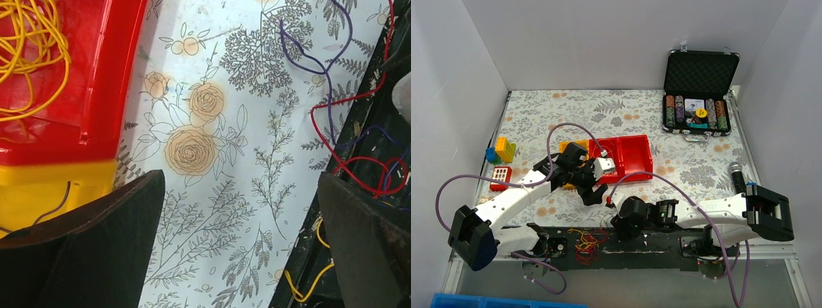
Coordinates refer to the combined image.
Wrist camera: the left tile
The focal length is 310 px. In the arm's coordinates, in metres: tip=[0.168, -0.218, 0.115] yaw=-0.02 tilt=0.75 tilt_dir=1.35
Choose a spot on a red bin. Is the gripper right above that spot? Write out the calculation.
Red bin: at (102, 69)
Spot straight below the gripper: (220, 146)
Error right in the image ≈ -0.075 m
Error up in the image ≈ 0.056 m
Image right, in the arm's axes = (cos(yaw), sin(yaw)) = (cos(-0.02), sin(-0.02)) = (1.000, -0.020)
Image up, in the arm's axes = (-sin(yaw), cos(yaw)) = (0.020, 1.000)
Move = error right × image right + error up × image up = -0.075 × (1.000, -0.020) + 0.056 × (0.020, 1.000) = (-0.074, 0.058) m
New position = tip + move = (0.168, -0.218) + (-0.074, 0.058) = (0.094, -0.160) m
Distance to move = √((-0.074)² + 0.058²) = 0.094 m
Lined up (within 0.02 m)? 0.094 ≥ 0.02, so no
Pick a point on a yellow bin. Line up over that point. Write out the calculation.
Yellow bin: at (79, 178)
Spot straight below the gripper: (220, 146)
Error right in the image ≈ -0.091 m
Error up in the image ≈ -0.010 m
Image right, in the arm's axes = (cos(yaw), sin(yaw)) = (cos(-0.02), sin(-0.02)) = (1.000, -0.020)
Image up, in the arm's axes = (-sin(yaw), cos(yaw)) = (0.020, 1.000)
Move = error right × image right + error up × image up = -0.091 × (1.000, -0.020) + (-0.010) × (0.020, 1.000) = (-0.091, -0.008) m
New position = tip + move = (0.168, -0.218) + (-0.091, -0.008) = (0.077, -0.226) m
Distance to move = √((-0.091)² + (-0.008)²) = 0.091 m
Lined up before moving (within 0.02 m)? 0.091 ≥ 0.02, so no
